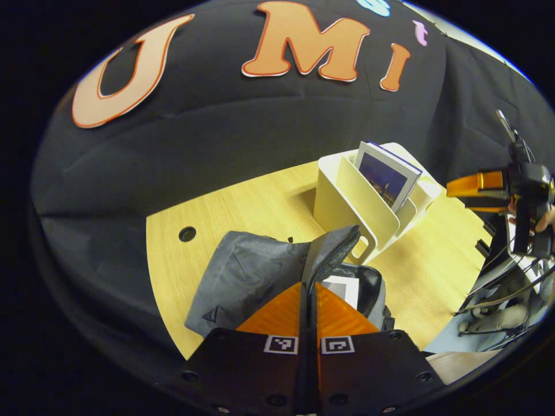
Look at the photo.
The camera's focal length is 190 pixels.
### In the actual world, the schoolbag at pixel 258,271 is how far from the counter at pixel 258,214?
211 millimetres

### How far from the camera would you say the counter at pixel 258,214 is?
531 millimetres

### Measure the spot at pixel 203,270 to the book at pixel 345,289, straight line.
328 millimetres

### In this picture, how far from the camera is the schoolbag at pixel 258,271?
367 millimetres

